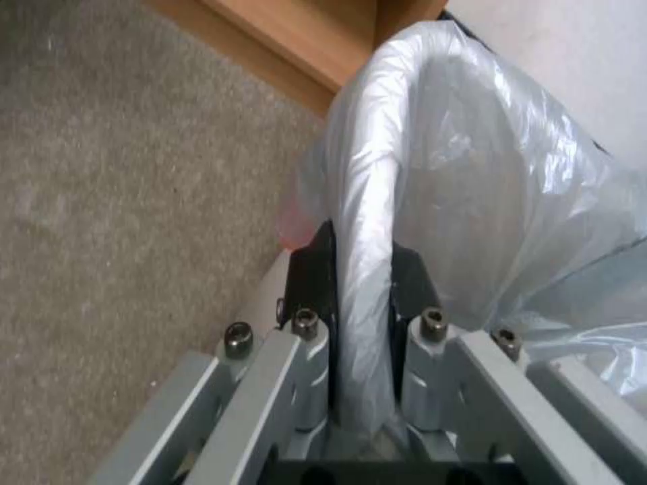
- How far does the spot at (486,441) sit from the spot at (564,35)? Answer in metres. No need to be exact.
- 0.80 m
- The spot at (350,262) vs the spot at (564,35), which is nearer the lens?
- the spot at (350,262)
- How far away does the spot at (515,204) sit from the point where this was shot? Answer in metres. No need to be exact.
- 0.18 m
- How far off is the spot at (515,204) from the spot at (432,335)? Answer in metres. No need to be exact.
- 0.12 m
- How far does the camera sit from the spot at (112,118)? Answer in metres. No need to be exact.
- 0.35 m
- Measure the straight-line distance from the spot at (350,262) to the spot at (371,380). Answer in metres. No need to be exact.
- 0.03 m
